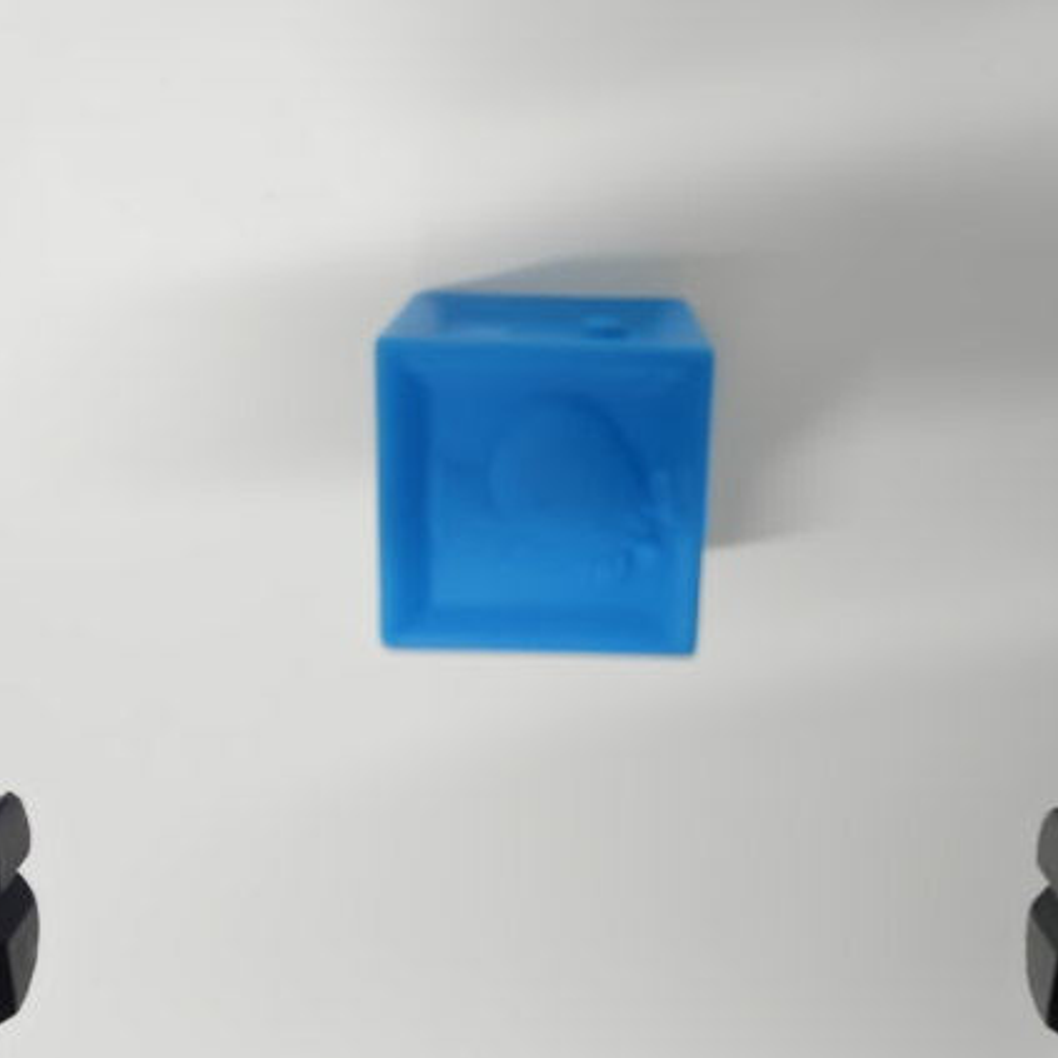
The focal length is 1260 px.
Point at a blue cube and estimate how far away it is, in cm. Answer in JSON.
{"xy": [544, 421], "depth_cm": 20.0}
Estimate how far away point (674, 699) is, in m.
0.268
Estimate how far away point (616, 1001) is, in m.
0.289
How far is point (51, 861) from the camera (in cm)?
27.9
